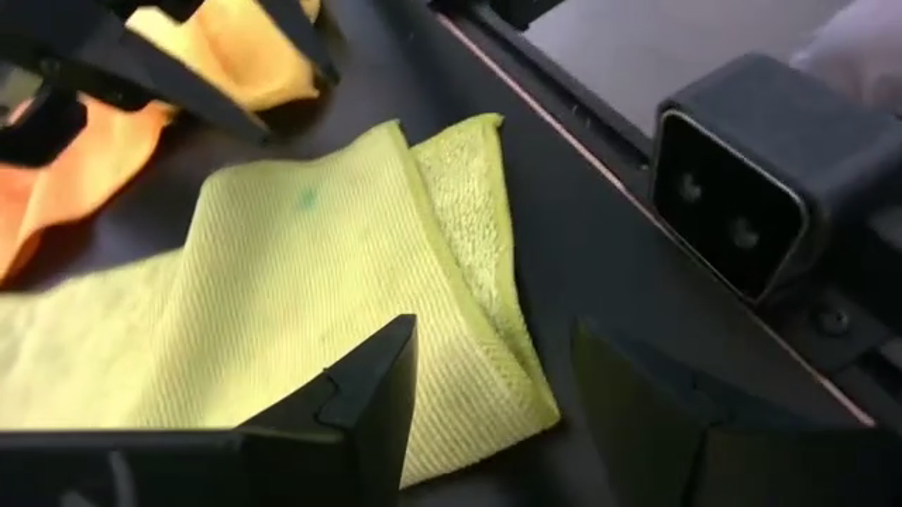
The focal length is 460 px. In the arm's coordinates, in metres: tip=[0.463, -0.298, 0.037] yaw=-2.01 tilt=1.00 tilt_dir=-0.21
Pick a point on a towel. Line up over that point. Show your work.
Towel: pixel (346, 240)
Where the gripper would land: (519, 373)
Gap right in the picture ~ -0.068 m
Gap up in the picture ~ 0.067 m
Picture right, in the arm's axes = (cos(yaw), sin(yaw)) = (cos(-2.01), sin(-2.01)) = (-0.425, -0.905)
Picture up, in the arm's axes = (-sin(yaw), cos(yaw)) = (0.905, -0.425)
Move = gap right * picture right + gap up * picture up = -0.068 * (-0.425, -0.905) + 0.067 * (0.905, -0.425) = (0.090, 0.033) m
Target = tip + move = (0.463, -0.298) + (0.090, 0.033) = (0.553, -0.265) m
Length of the move = sqrt(0.090**2 + 0.033**2) = 0.096 m
Lined up to begin with (within 0.02 m)? 0.096 >= 0.02, so no
